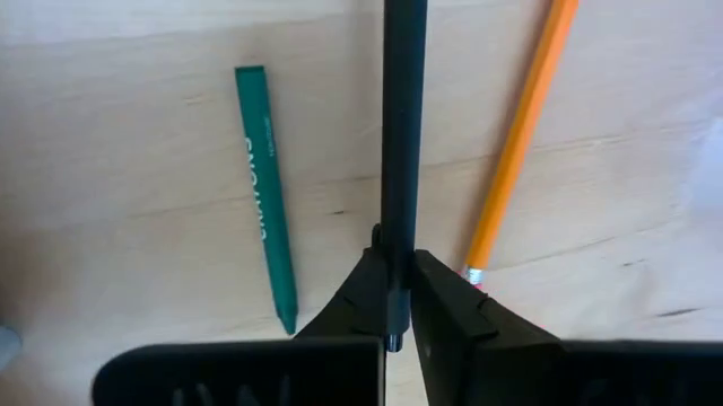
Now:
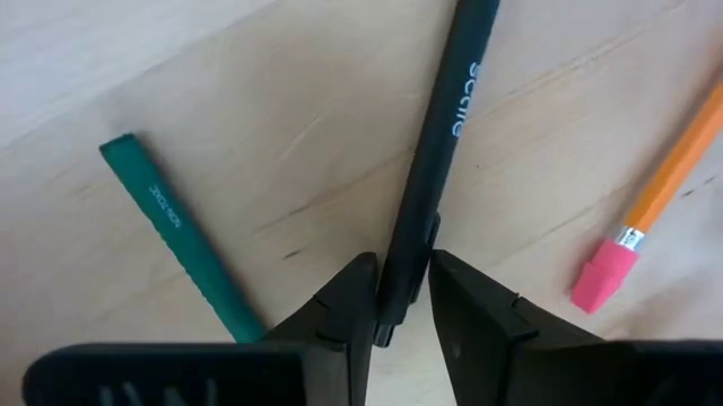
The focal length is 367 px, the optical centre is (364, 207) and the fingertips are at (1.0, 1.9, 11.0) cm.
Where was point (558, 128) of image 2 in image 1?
[562, 183]
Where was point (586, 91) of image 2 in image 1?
[589, 165]
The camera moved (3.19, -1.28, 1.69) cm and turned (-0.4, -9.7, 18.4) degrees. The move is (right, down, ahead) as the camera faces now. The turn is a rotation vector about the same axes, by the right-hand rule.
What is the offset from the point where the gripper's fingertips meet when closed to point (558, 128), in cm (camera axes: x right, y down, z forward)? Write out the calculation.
Same point in image 1: (562, 183)
Lens distortion: small
Without the rotation = (562, 183) rotated by (0.4, 9.7, -18.4) degrees = (629, 99)
Shift in x = 629 - 558 = 71 px
Pixels from centre = 629 - 364 = 265 px
Depth = (focal length * move right - pixels from centre * move ahead) / shift = (367 * 3.19 - 265 * 1.69) / 71 = (1170.73 - 447.85) / 71 = 722.88 / 71 = 10.2 cm
Right of the camera = (x - centre x) * depth / focal length = (558 - 364) * 10.2 / 367 = 5.4 cm
Down from the camera = (y - centre y) * depth / focal length = (128 - 207) * 10.2 / 367 = -2.2 cm
Offset = (right, down, depth) - fingertips = (5.4, -2.2, 10.2) - (1.0, 1.9, 11.0) = (4.4, -4.1, -0.8) cm
Between the fingers? no
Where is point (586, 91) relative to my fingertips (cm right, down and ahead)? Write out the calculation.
Same point in image 1: (589, 165)
Lens distortion: small
Without the rotation = (589, 165) rotated by (0.4, 9.7, -18.4) degrees = (655, 68)
Shift in x = 655 - 586 = 69 px
Pixels from centre = 655 - 364 = 291 px
Depth = (focal length * move right - pixels from centre * move ahead) / shift = (367 * 3.19 - 291 * 1.69) / 69 = (1170.73 - 491.79) / 69 = 678.94 / 69 = 9.8 cm
Right of the camera = (x - centre x) * depth / focal length = (586 - 364) * 9.8 / 367 = 5.9 cm
Down from the camera = (y - centre y) * depth / focal length = (91 - 207) * 9.8 / 367 = -3.1 cm
Offset = (right, down, depth) - fingertips = (5.9, -3.1, 9.8) - (1.0, 1.9, 11.0) = (4.9, -5.0, -1.2) cm
Between the fingers? no
